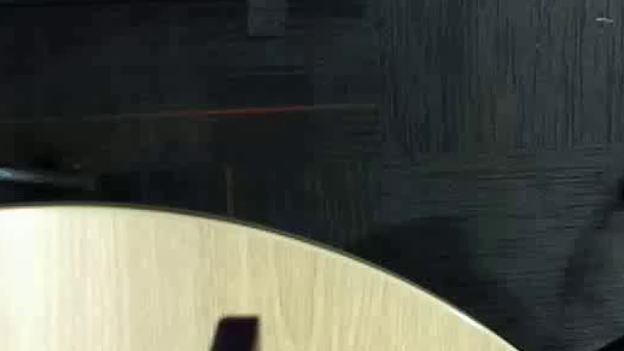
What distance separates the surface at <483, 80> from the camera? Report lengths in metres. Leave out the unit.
1.44

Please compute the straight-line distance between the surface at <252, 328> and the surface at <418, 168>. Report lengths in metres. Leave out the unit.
1.31

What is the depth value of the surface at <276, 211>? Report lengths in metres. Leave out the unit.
1.42

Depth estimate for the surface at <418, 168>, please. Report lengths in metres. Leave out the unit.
1.44

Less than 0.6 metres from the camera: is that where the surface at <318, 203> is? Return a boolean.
False

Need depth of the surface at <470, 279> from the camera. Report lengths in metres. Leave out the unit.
1.46

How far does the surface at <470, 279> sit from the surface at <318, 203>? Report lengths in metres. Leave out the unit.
0.29

